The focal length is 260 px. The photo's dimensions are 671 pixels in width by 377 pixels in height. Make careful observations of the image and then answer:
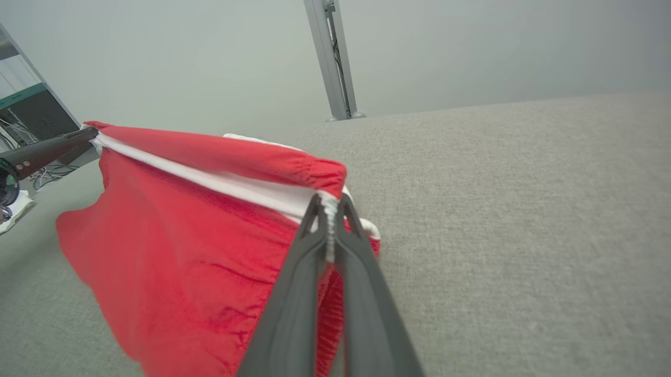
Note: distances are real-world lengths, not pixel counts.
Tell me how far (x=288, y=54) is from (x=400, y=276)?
58.8cm

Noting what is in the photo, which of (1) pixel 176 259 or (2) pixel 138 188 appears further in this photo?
(2) pixel 138 188

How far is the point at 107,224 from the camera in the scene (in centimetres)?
22.7

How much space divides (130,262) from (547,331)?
25.4 centimetres

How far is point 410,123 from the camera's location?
0.301 meters

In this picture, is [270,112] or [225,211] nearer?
[225,211]

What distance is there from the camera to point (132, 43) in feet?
2.165

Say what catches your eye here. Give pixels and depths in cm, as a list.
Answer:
- red cloth [182, 261]: 16.0 cm

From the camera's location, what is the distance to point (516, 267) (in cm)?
13.3

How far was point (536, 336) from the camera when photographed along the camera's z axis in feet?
0.355

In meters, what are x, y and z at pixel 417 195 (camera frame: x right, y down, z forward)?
(0.061, 0.007, 0.191)

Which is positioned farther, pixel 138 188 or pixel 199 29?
pixel 199 29

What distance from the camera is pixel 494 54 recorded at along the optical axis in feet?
1.649

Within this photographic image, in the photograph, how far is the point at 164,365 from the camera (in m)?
0.127

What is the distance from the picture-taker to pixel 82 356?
149 millimetres

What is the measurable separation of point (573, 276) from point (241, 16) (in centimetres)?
68.7

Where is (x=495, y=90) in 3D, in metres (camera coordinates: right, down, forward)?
(0.343, -0.203, 0.542)

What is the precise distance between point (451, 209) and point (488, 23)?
0.490m
